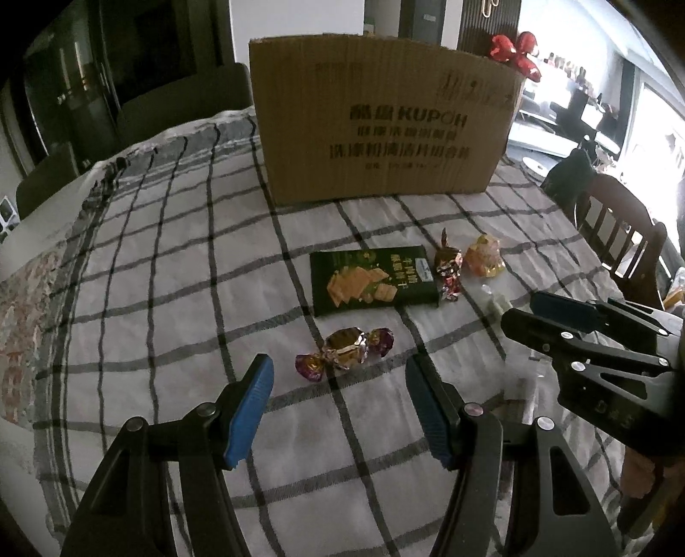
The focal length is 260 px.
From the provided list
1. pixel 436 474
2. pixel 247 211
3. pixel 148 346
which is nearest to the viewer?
pixel 436 474

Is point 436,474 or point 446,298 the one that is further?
point 446,298

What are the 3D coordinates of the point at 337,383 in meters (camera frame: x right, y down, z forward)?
(-0.001, 0.053, 0.145)

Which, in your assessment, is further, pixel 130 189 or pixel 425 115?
pixel 130 189

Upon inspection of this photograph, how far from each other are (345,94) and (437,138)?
8.9cm

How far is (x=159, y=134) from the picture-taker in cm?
38.8

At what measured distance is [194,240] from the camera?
0.208m

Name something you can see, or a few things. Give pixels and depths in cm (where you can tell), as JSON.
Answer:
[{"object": "floral mat", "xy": [25, 300]}, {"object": "tablecloth", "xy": [171, 265], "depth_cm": 19.2}, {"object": "red-gold candy", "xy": [447, 268], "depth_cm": 17.6}, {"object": "green cracker packet", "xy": [373, 280], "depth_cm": 17.2}, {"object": "purple-and-gold wrapped candy", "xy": [346, 352], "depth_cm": 13.8}, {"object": "yellow-orange pouch", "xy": [483, 257], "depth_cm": 18.1}]

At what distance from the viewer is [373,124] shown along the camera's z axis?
0.557ft

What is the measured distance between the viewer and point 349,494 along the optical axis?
4.31 inches

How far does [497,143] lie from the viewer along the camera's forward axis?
0.190m

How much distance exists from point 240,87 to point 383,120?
18.68 inches

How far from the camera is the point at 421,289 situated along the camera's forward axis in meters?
0.169

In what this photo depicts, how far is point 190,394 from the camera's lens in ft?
0.448

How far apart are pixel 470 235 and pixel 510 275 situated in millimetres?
52

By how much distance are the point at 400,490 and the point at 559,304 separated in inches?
5.89

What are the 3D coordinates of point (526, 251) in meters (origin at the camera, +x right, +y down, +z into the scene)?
(0.182, -0.039, 0.208)

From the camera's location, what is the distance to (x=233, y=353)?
0.153m
